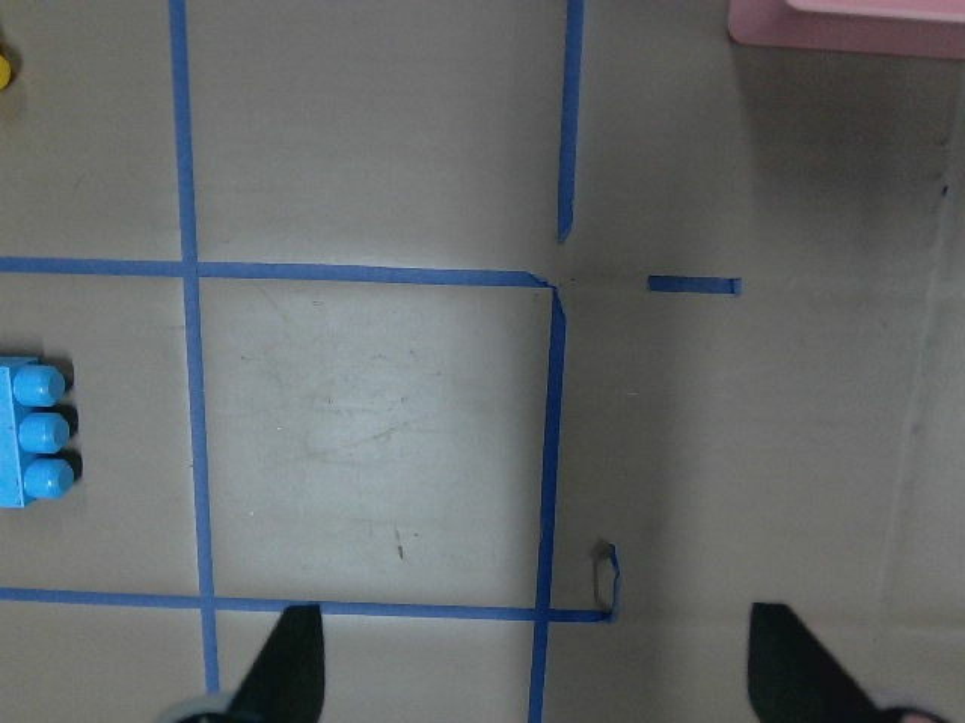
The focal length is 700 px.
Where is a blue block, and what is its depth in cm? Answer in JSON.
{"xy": [35, 433], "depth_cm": 45.0}
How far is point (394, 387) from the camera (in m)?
0.469
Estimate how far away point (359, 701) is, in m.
0.518
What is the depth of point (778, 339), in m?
0.459
